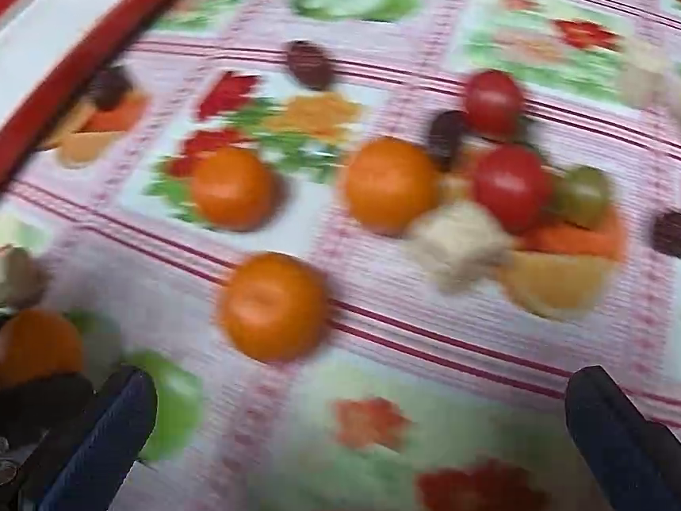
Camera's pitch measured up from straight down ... 30°
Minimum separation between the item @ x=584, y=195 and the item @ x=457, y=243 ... 3.2 cm
